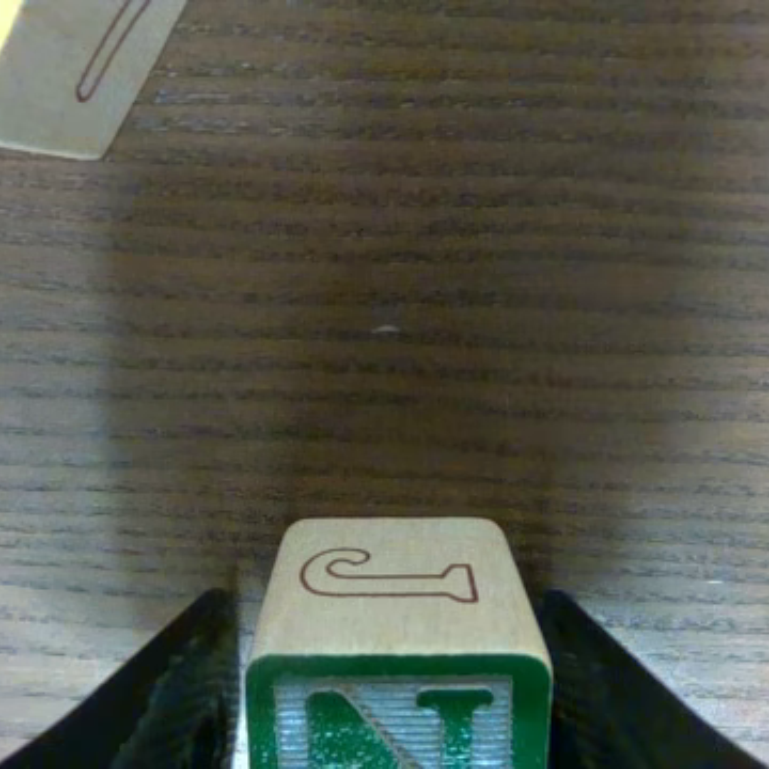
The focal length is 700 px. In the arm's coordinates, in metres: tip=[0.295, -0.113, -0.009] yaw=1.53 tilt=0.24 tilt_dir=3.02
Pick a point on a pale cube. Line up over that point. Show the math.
Pale cube: at (9, 77)
Going straight down, the gripper lands at: (370, 619)
Gap right in the picture ≈ -0.031 m
Gap up in the picture ≈ 0.066 m
Picture right, in the arm's axes = (cos(yaw), sin(yaw)) = (cos(1.53), sin(1.53)) = (0.041, 0.999)
Picture up, in the arm's axes = (-sin(yaw), cos(yaw)) = (-0.999, 0.041)
Move = gap right * picture right + gap up * picture up = -0.031 * (0.041, 0.999) + 0.066 * (-0.999, 0.041) = (-0.067, -0.028) m
New position = tip + move = (0.295, -0.113) + (-0.067, -0.028) = (0.228, -0.141) m
Distance to move = sqrt((-0.067)^2 + (-0.028)^2) = 0.073 m
Already lined up (within 0.02 m)? 0.073 >= 0.02, so no
